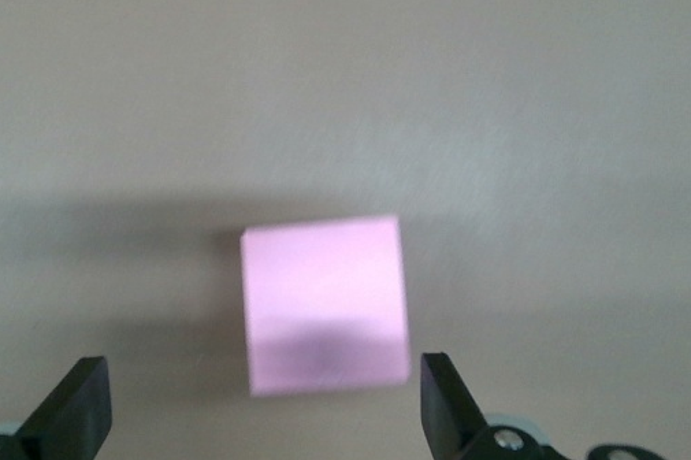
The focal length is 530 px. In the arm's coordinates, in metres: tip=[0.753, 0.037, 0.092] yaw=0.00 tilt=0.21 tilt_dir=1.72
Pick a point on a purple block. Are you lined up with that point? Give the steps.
Purple block: pixel (323, 282)
Spot straight below the gripper: (275, 336)
Error right in the picture: about 0.019 m
Error up in the picture: about 0.020 m
Picture right, in the arm's axes = (cos(yaw), sin(yaw)) = (cos(0.00), sin(0.00)) = (1.000, 0.000)
Picture up, in the arm's axes = (-sin(yaw), cos(yaw)) = (0.000, 1.000)
Move = error right * picture right + error up * picture up = 0.019 * (1.000, 0.000) + 0.020 * (0.000, 1.000) = (0.019, 0.020) m
New position = tip + move = (0.753, 0.037) + (0.019, 0.020) = (0.772, 0.057) m
Distance to move = sqrt(0.019^2 + 0.020^2) = 0.028 m
Lined up (within 0.02 m)? 0.028 >= 0.02, so no
